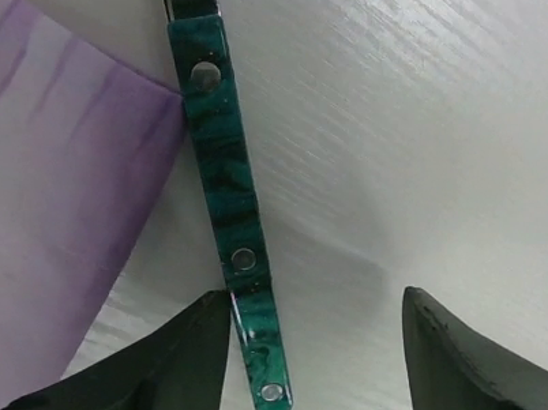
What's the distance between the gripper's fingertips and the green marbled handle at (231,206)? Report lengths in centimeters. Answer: Close to 3.7 centimeters.
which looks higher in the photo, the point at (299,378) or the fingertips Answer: In the photo, the fingertips appear higher than the point at (299,378).
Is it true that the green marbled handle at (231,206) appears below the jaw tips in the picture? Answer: No.
